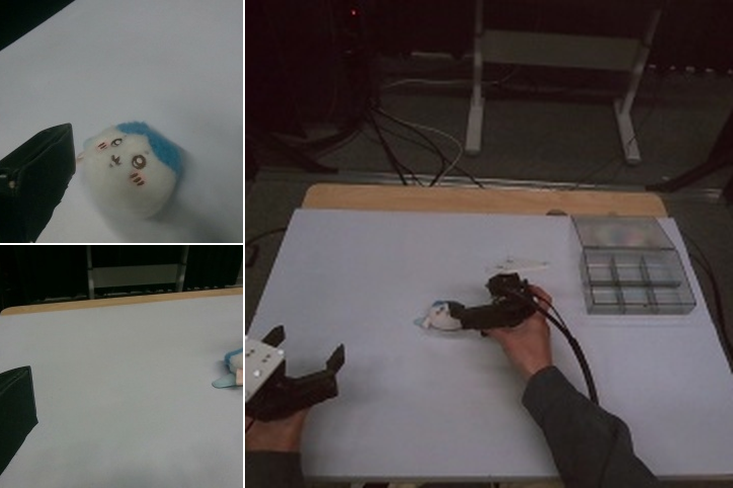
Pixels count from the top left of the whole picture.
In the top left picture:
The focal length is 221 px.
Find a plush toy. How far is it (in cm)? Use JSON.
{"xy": [130, 169], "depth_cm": 12.4}
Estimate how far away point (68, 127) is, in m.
0.086
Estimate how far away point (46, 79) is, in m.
0.259
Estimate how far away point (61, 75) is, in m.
0.256
